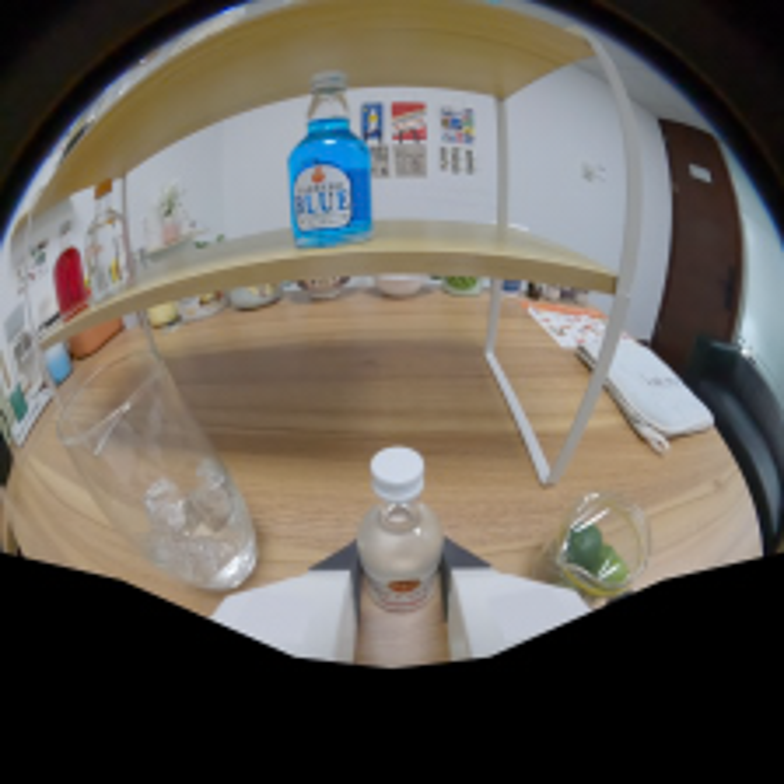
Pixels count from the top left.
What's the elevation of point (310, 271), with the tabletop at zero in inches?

6.0

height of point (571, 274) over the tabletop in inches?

6.1

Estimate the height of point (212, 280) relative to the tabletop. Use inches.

6.1

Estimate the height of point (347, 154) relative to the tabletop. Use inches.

8.0

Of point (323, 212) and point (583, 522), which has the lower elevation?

point (583, 522)

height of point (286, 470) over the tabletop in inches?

0.0

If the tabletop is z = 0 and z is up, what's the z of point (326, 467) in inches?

0.0

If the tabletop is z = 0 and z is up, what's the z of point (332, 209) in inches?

7.0

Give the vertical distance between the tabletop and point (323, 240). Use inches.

6.4

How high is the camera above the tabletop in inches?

7.1

